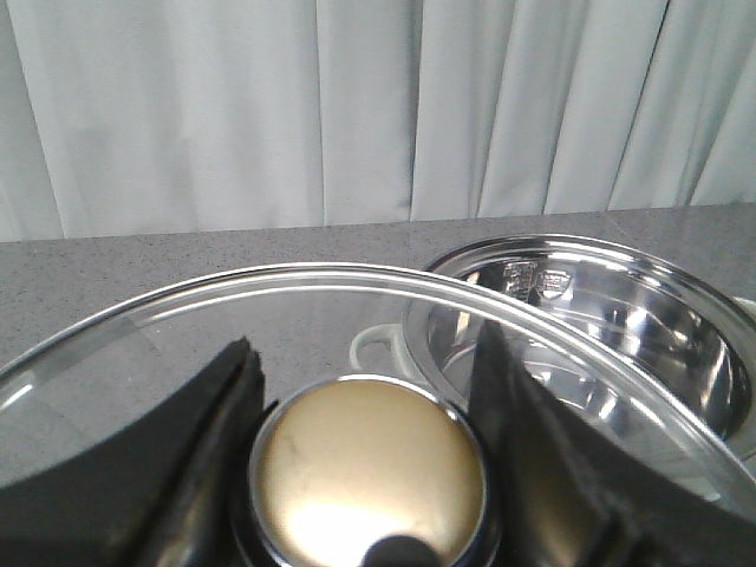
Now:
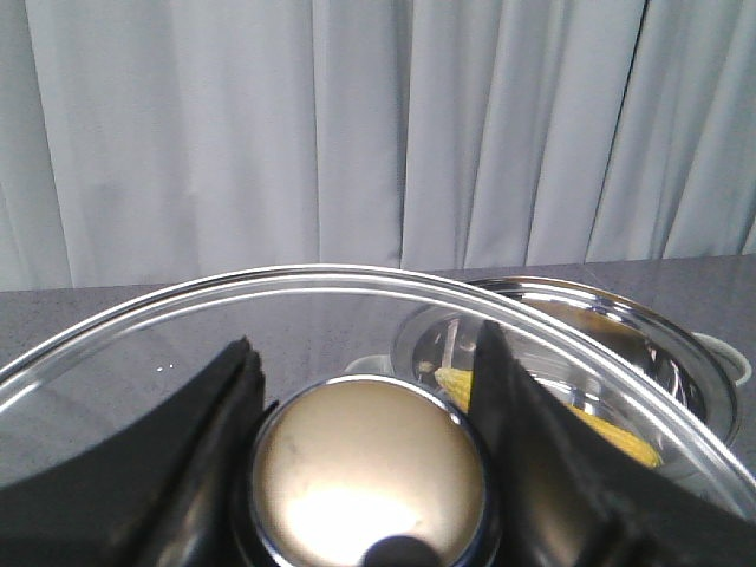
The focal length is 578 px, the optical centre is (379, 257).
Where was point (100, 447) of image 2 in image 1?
on the gripper
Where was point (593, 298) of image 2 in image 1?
[628, 259]
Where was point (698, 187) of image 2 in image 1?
[734, 128]
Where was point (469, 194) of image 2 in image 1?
[486, 137]
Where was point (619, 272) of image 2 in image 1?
[644, 220]
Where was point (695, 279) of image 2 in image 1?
[724, 228]
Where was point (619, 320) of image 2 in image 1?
[658, 285]
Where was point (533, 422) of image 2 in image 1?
on the gripper
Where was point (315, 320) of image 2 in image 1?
hidden
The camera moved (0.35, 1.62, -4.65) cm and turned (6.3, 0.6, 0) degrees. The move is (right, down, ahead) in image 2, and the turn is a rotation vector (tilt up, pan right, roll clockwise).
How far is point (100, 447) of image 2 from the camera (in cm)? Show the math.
In image 1: it moves with the camera, so can't triangulate
Estimated depth: about 7.7 cm
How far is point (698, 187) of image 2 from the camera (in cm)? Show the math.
In image 1: (734, 128)
Lens distortion: small
With the camera's turn undone = (734, 128) rotated by (-6.3, -0.6, 0) degrees = (719, 194)
Disparity in x = 719 - 698 = 21 px
Pixels from centre = 719 - 379 = 340 px
Depth = (focal length * move right - pixels from centre * move ahead) / disparity = (578 * 0.35 - 340 * (-4.65)) / 21 = (202.3 - (-1581)) / 21 = 1783.3 / 21 = 84.9 cm
